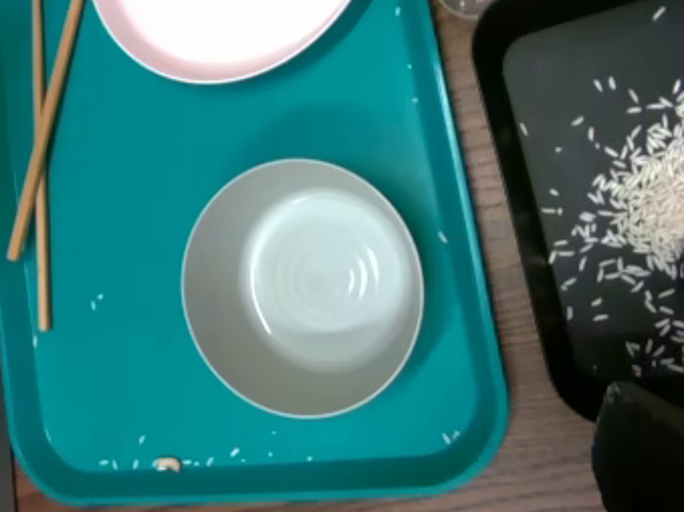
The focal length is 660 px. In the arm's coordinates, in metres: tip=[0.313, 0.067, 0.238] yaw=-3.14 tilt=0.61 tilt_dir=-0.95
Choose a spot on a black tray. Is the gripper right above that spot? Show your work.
Black tray: pixel (527, 119)
Where the gripper would land: (464, 278)
Error right in the image ≈ 0.029 m
Error up in the image ≈ 0.076 m
Image right, in the arm's axes = (cos(yaw), sin(yaw)) = (cos(-3.14), sin(-3.14)) = (-1.000, -0.002)
Image up, in the arm's axes = (-sin(yaw), cos(yaw)) = (0.002, -1.000)
Move = error right × image right + error up × image up = 0.029 × (-1.000, -0.002) + 0.076 × (0.002, -1.000) = (-0.029, -0.076) m
New position = tip + move = (0.313, 0.067) + (-0.029, -0.076) = (0.284, -0.009) m
Length of the move = √((-0.029)² + (-0.076)²) = 0.081 m
Lined up (within 0.02 m)? 0.081 ≥ 0.02, so no
